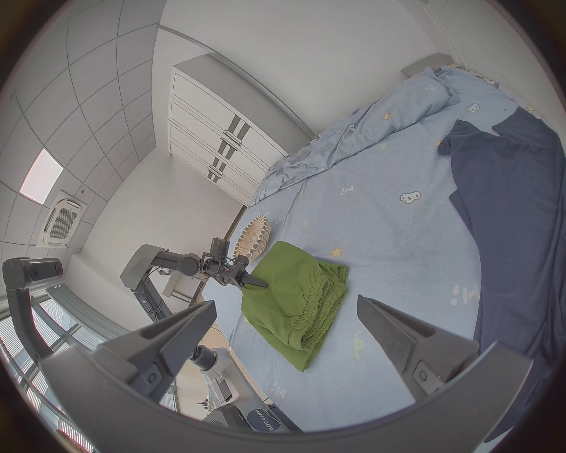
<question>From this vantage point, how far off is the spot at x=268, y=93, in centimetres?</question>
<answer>134.1 cm</answer>
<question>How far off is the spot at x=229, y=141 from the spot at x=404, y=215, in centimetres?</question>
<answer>179.9 cm</answer>
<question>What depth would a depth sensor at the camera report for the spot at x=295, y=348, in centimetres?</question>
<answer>26.2 cm</answer>
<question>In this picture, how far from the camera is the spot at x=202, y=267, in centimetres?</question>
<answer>41.8 cm</answer>
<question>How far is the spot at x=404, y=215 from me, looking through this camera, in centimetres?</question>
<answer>29.3 cm</answer>
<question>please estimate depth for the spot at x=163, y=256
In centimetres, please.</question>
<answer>38.9 cm</answer>
